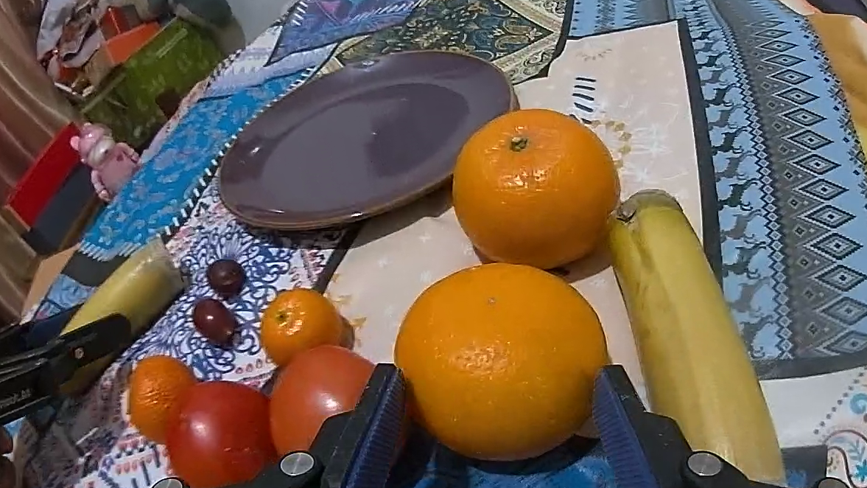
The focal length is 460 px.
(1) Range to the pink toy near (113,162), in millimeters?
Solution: 733
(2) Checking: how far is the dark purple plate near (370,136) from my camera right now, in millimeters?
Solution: 274
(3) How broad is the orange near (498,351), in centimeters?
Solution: 5.7
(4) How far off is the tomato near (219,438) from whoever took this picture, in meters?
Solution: 0.116
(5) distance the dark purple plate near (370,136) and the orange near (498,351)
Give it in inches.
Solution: 8.1
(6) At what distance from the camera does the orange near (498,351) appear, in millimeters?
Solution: 115
